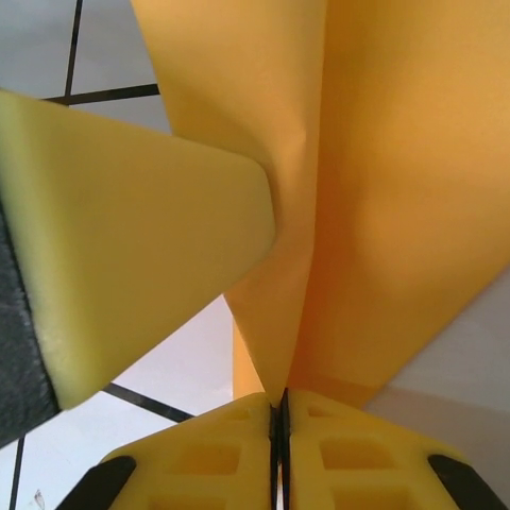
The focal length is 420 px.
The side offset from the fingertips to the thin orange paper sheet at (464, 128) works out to 3.8 cm to the right.
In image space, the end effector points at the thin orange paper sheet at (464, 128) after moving up.
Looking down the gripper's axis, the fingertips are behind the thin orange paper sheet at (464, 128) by 2.2 cm.
